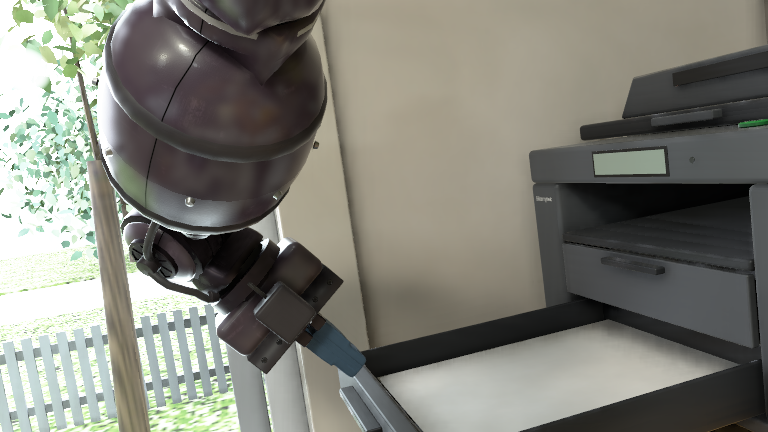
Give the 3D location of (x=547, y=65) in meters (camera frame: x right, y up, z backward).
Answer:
(0.226, 0.208, -0.795)

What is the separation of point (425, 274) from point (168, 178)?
0.505 m

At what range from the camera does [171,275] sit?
0.429 metres

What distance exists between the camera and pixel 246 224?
361 mm

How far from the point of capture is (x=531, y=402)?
512 millimetres

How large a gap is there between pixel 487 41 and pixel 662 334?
424mm

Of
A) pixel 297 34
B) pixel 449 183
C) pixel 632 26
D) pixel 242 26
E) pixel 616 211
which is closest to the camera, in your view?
pixel 242 26

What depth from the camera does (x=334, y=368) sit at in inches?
28.75

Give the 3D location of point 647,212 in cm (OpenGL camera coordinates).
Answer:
(33.5, 0.4, -73.2)

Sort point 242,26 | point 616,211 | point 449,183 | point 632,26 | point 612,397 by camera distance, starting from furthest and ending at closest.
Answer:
1. point 632,26
2. point 449,183
3. point 616,211
4. point 612,397
5. point 242,26

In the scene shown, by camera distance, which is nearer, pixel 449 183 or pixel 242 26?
pixel 242 26

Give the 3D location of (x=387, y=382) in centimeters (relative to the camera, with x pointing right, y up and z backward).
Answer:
(0.4, -17.4, -60.3)

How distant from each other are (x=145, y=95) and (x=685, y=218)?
0.617 meters

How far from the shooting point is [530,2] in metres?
0.783

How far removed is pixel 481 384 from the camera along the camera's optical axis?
22.25 inches

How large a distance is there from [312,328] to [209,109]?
24.9 cm

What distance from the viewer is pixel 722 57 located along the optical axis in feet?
1.937

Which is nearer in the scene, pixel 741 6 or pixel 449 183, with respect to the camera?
pixel 449 183

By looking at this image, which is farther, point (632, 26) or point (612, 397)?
point (632, 26)

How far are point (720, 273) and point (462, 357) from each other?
276 millimetres

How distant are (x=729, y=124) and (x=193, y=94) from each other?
500mm

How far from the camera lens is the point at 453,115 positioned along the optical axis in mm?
766

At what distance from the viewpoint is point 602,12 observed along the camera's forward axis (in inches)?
31.92
